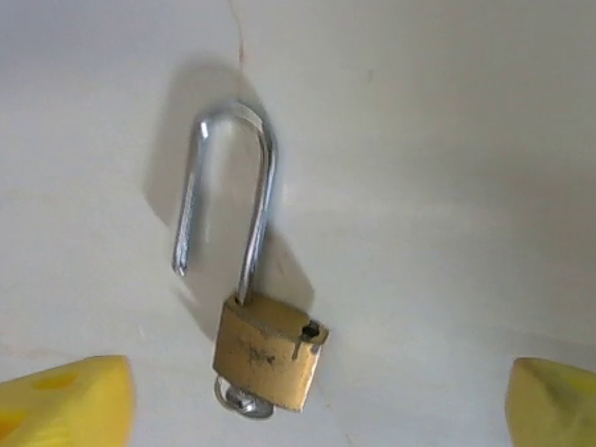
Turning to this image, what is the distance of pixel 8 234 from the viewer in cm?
18.7

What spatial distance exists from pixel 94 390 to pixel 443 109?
86 mm

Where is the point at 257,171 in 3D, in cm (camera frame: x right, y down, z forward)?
(-1.1, -1.4, 13.7)

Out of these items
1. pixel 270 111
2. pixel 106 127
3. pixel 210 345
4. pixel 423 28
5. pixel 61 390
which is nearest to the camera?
pixel 61 390

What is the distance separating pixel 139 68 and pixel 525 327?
119 mm

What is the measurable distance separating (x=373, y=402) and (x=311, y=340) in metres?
0.032

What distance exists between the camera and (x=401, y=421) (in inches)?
6.15

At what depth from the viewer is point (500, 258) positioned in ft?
0.400

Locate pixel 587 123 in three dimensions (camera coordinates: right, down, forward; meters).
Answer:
(0.059, -0.020, 0.102)

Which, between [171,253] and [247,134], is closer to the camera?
[247,134]

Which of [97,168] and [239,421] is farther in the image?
[239,421]

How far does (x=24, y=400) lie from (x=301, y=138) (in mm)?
80

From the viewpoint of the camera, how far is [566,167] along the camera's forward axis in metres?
0.107

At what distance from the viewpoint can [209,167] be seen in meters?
0.142

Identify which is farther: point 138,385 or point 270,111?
point 138,385

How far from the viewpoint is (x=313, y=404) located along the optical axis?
0.167 m

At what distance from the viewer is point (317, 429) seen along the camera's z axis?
171 millimetres

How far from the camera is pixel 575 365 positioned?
127mm

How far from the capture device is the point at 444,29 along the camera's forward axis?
0.104m

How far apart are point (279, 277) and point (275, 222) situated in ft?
0.056

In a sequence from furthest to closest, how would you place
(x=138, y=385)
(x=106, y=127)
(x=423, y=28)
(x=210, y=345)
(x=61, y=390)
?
1. (x=138, y=385)
2. (x=210, y=345)
3. (x=106, y=127)
4. (x=423, y=28)
5. (x=61, y=390)

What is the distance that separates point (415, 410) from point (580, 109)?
9.5 centimetres

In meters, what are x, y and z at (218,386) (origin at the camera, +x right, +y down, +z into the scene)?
(-0.027, 0.055, 0.179)
